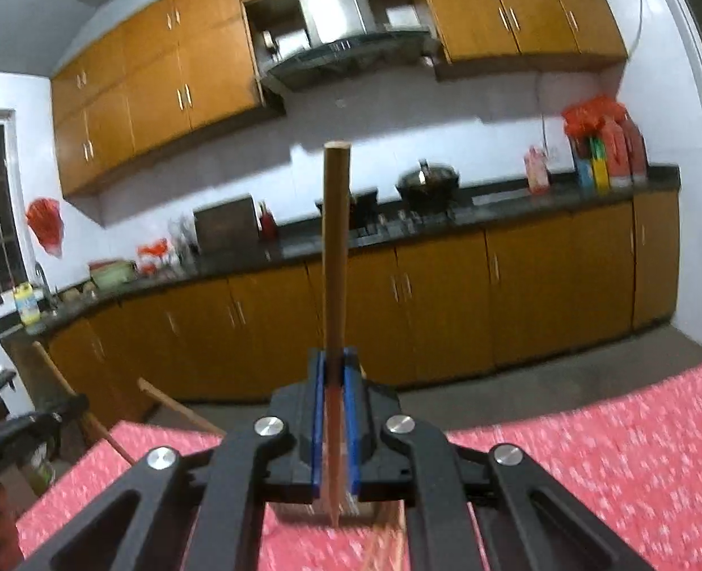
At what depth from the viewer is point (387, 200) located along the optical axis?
74.24 inches

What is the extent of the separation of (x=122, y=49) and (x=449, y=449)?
2.411 m

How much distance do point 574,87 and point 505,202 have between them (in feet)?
3.218

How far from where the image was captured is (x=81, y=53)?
1413mm

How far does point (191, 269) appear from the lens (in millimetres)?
1715

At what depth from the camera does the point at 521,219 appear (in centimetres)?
129.2

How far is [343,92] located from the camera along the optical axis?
1.743m

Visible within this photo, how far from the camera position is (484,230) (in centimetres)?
132.6

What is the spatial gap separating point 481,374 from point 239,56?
6.368ft

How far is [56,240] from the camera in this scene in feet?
5.457

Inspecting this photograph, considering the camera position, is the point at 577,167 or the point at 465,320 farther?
the point at 577,167

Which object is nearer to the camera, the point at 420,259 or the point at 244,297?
the point at 420,259

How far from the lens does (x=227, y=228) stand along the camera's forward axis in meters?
1.982

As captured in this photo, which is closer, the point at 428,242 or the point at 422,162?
the point at 428,242

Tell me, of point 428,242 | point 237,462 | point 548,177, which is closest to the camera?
point 237,462

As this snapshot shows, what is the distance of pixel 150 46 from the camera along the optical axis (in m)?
1.389

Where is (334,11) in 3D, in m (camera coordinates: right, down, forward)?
(-0.061, -1.352, 1.332)

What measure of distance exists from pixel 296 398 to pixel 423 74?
2.019m

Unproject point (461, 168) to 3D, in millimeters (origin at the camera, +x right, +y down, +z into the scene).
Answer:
(615, -636, 1783)

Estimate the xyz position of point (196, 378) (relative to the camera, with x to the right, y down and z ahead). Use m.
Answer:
(-0.832, 0.511, 1.717)

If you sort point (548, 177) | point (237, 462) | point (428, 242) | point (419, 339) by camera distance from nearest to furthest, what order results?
point (237, 462)
point (428, 242)
point (419, 339)
point (548, 177)

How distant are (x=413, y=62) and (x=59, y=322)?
89.47 inches

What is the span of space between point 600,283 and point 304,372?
147.0 cm
